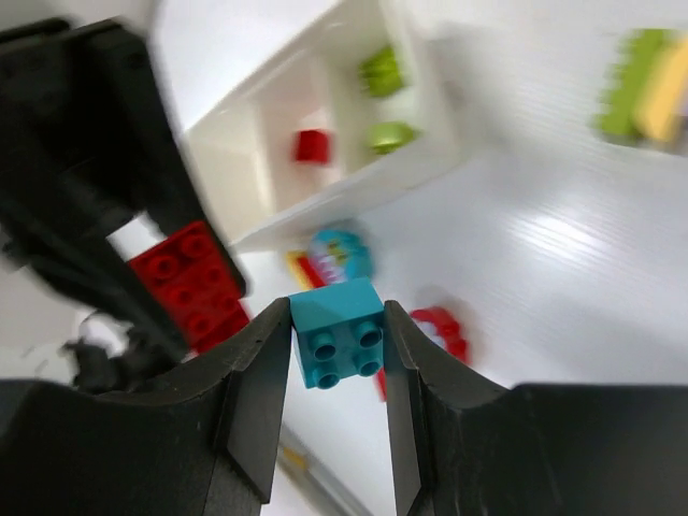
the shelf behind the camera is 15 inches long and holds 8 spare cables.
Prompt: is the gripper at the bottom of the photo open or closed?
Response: closed on a cyan brick

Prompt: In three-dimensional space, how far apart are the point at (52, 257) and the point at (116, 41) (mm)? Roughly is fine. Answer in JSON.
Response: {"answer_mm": 89}

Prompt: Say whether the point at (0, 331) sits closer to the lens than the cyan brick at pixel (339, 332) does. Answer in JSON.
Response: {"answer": false}

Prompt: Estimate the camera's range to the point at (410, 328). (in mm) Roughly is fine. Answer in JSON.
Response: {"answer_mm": 112}

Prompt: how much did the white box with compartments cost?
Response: i can't tell what the white box cost from a photo.

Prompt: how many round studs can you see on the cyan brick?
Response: there are four studs showing on the cyan brick.

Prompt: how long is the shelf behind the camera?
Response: the shelf is 15 inches long.

